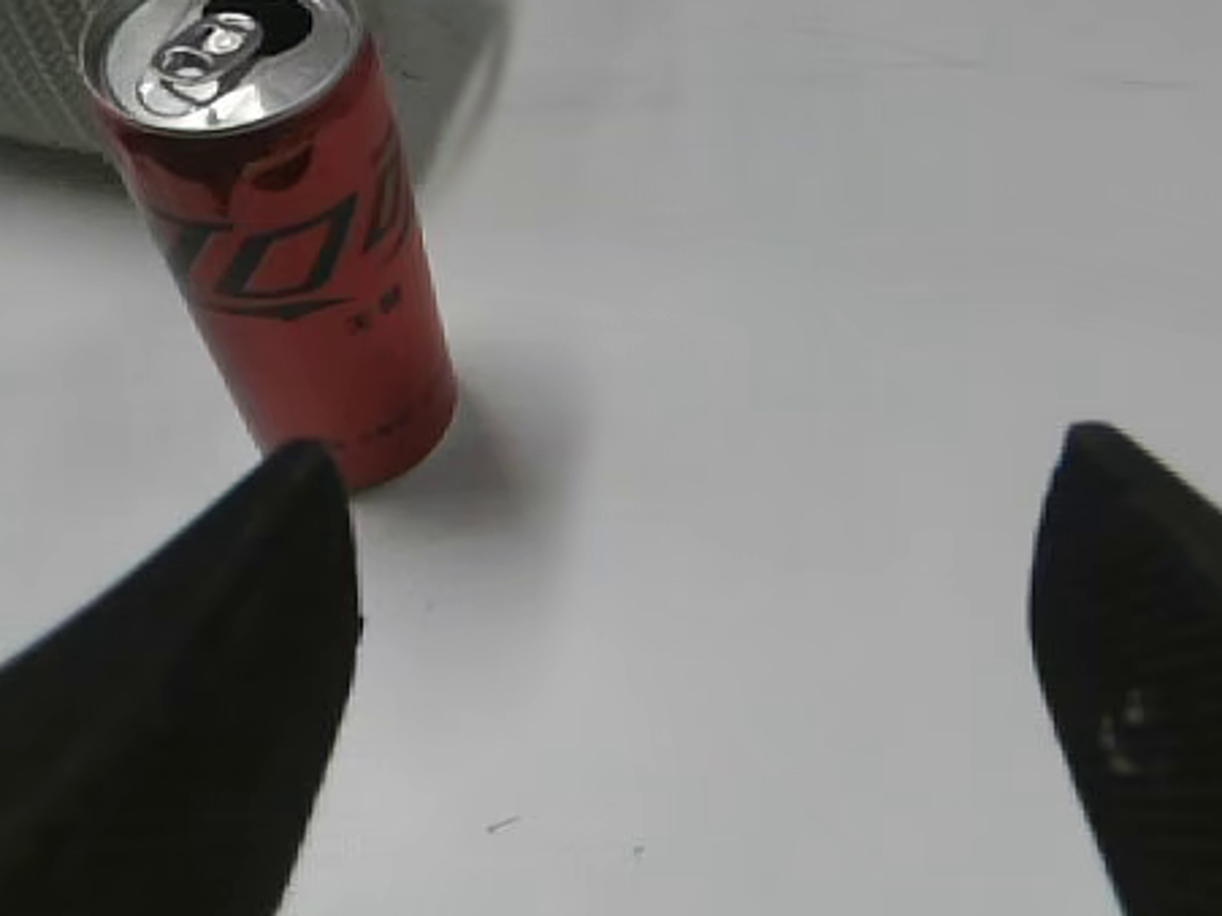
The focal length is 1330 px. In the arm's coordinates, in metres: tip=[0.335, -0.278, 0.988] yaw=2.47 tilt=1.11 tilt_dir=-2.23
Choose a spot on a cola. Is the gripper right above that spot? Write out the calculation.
Cola: at (277, 207)
Where the gripper would land: below the image
Offset right in the image ≈ -0.085 m
Offset up in the image ≈ 0.119 m
Image right, in the arm's axes = (cos(yaw), sin(yaw)) = (cos(2.47), sin(2.47)) = (-0.783, 0.622)
Image up, in the arm's axes = (-sin(yaw), cos(yaw)) = (-0.622, -0.783)
Move = offset right · image right + offset up · image up = -0.085 · (-0.783, 0.622) + 0.119 · (-0.622, -0.783) = (-0.007, -0.146) m
New position = tip + move = (0.335, -0.278) + (-0.007, -0.146) = (0.328, -0.424) m
Length of the move = √((-0.007)² + (-0.146)²) = 0.146 m
Lined up (within 0.02 m)? 0.146 ≥ 0.02, so no
